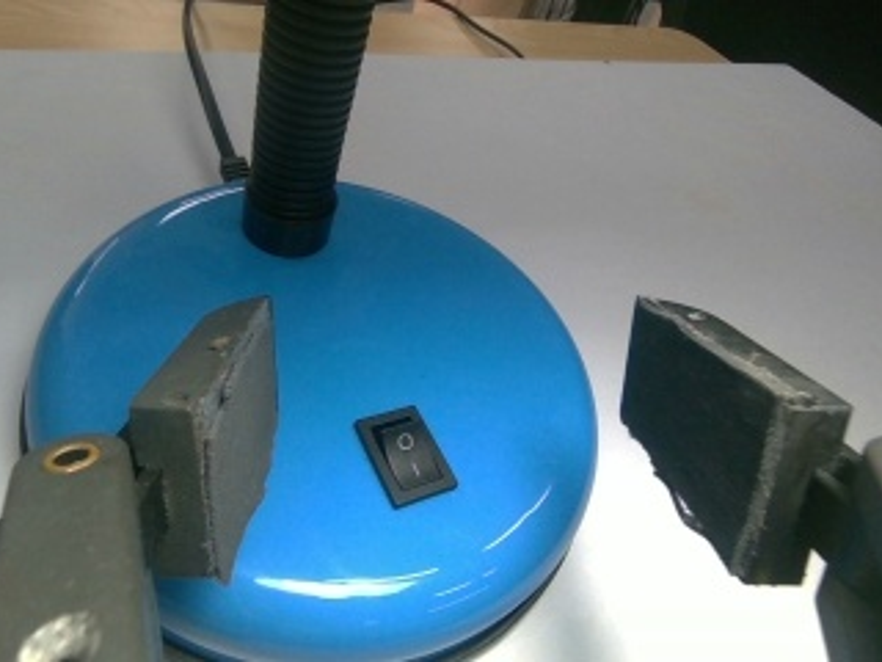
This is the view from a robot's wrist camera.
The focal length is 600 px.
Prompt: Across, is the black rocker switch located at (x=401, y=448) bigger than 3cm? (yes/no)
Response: no

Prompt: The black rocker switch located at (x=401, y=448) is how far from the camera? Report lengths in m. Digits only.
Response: 0.127

